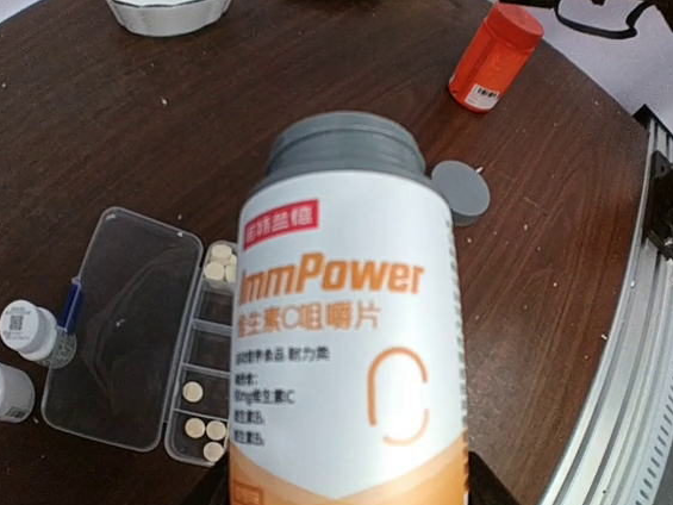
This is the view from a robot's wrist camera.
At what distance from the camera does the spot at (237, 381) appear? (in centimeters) 7.2 cm
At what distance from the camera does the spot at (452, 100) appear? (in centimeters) 36.9 cm
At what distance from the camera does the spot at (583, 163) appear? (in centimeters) 38.6 cm
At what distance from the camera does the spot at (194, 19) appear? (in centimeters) 31.7 cm
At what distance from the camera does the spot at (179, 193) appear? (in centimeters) 26.0 cm
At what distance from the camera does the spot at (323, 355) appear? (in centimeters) 6.4 cm
